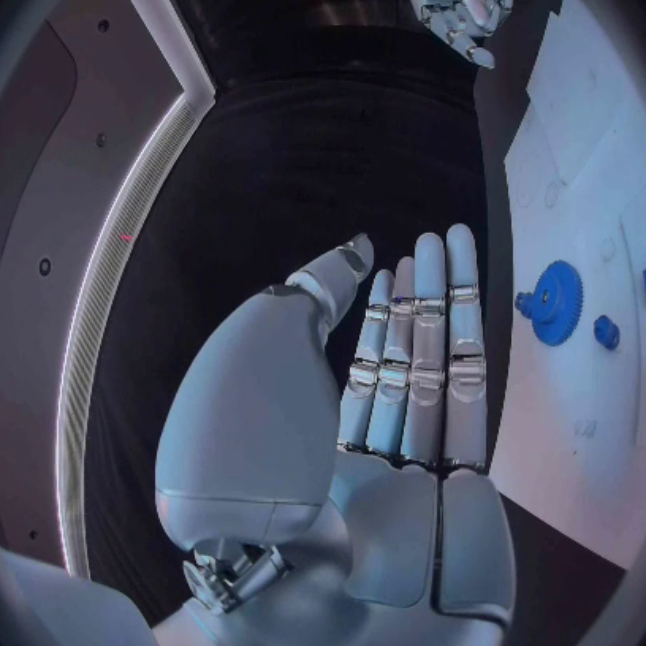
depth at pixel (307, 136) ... 712mm
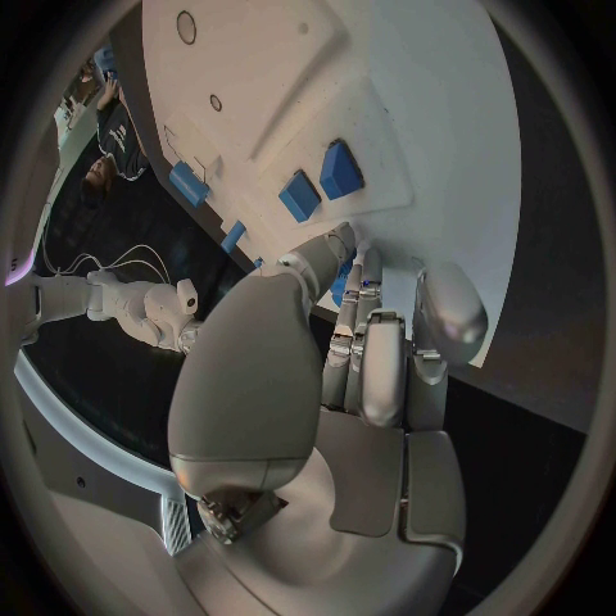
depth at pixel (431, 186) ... 65mm
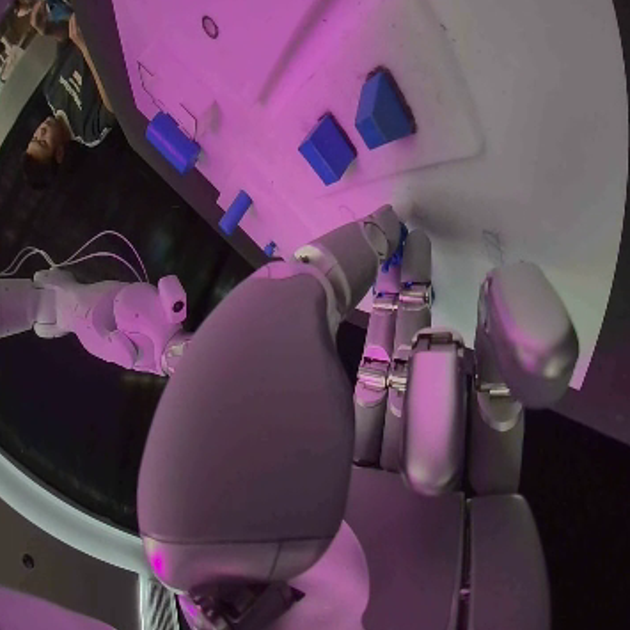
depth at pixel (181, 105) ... 143mm
